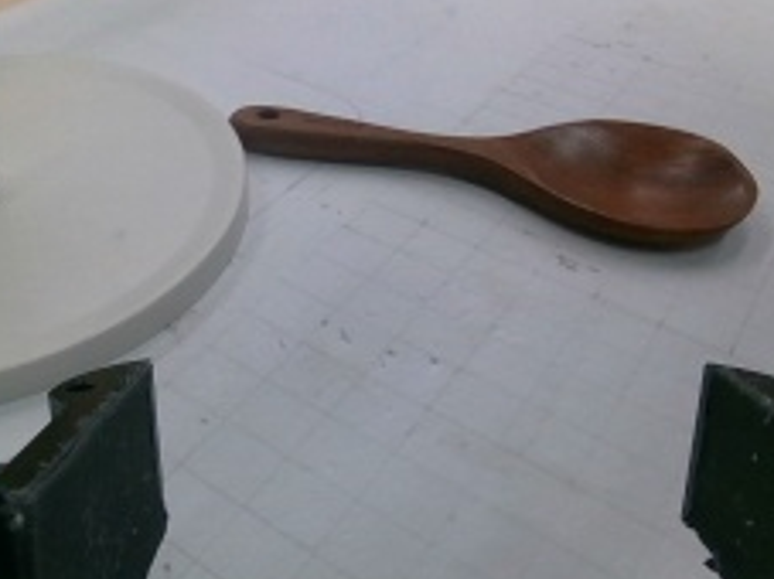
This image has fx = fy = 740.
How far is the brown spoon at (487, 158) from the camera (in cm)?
29.5
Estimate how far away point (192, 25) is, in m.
0.398
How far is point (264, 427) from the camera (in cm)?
21.9
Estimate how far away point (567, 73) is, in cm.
37.6
